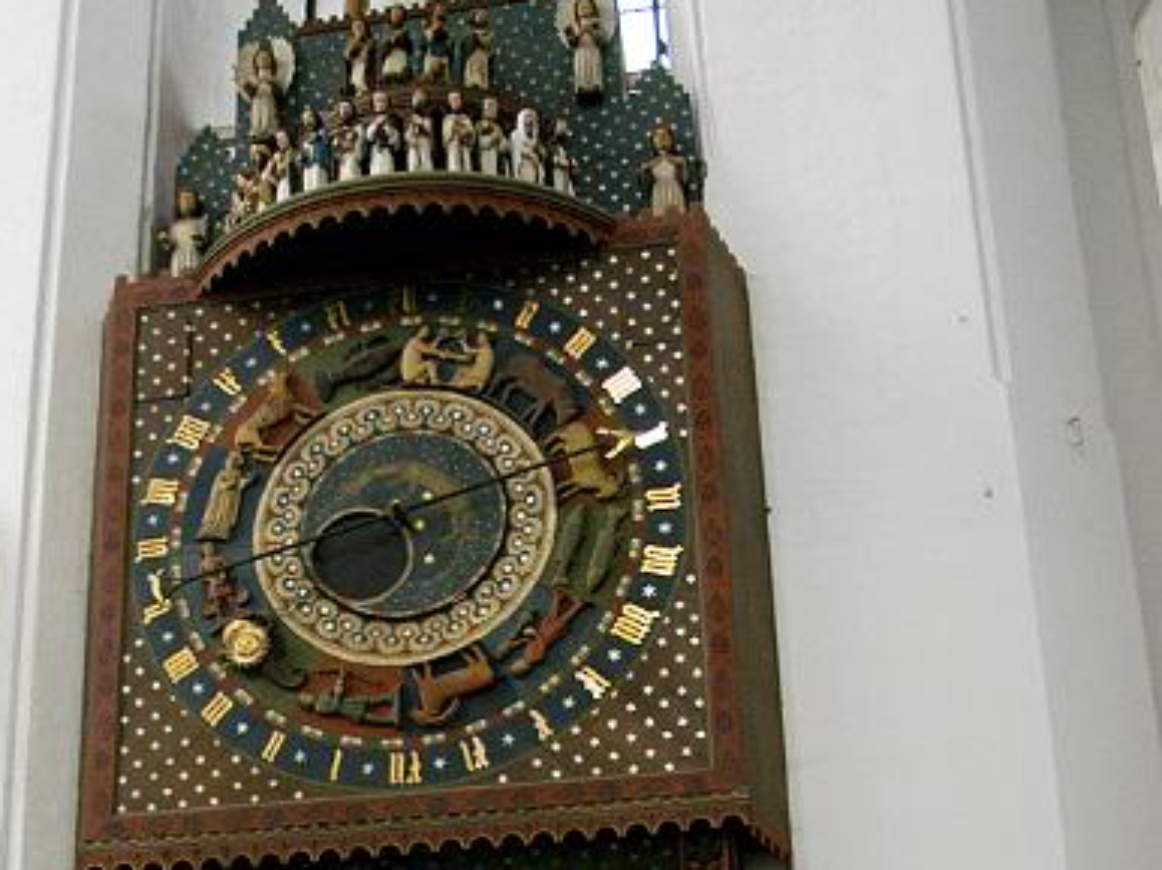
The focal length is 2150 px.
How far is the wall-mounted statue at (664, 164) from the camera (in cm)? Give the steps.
Opposite edges: (662, 123), (668, 215)
True size ≈ 39.5 cm
Size in the image = sqrt((668 - 662)^2 + (215 - 123)^2) = 92 px
Distance = focal length * true size / size in the image = 2150 * 39.5 / 92 = 923.1 cm
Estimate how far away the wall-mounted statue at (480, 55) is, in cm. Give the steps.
Opposite edges: (479, 6), (477, 92)
True size ≈ 38.6 cm
Size in the image = sqrt((479 - 477)^2 + (92 - 6)^2) = 86 px
Distance = focal length * true size / size in the image = 2150 * 38.6 / 86 = 965.0 cm
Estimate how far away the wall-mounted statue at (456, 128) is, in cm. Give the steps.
Opposite edges: (458, 92), (457, 174)
True size ≈ 34.2 cm
Size in the image = sqrt((458 - 457)^2 + (174 - 92)^2) = 82 px
Distance = focal length * true size / size in the image = 2150 * 34.2 / 82 = 896.7 cm
